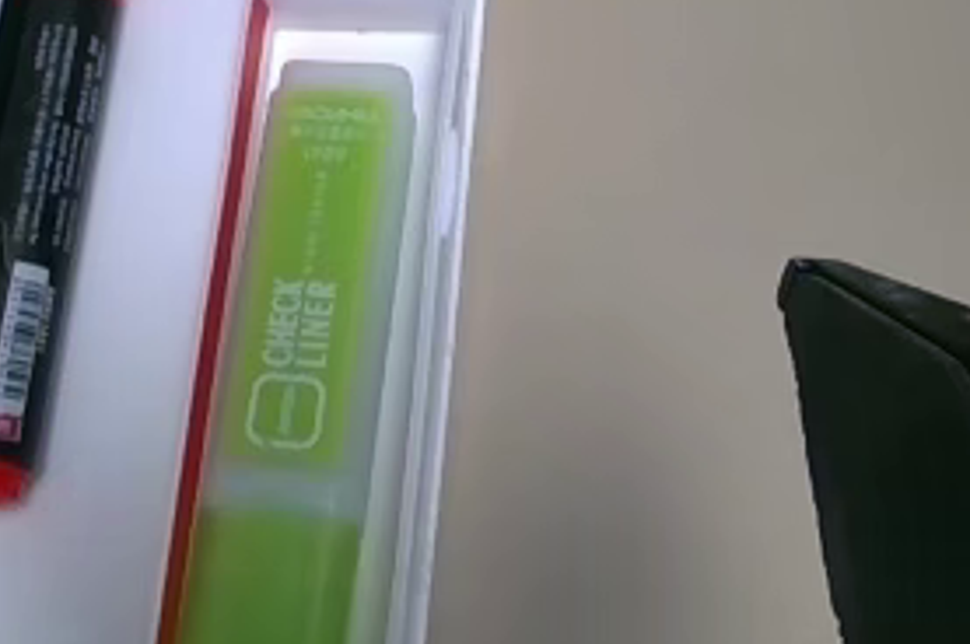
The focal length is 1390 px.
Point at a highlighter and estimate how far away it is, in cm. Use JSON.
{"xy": [267, 607], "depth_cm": 20.4}
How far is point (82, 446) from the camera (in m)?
0.228
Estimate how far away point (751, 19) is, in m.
0.237
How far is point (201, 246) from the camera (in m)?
0.238
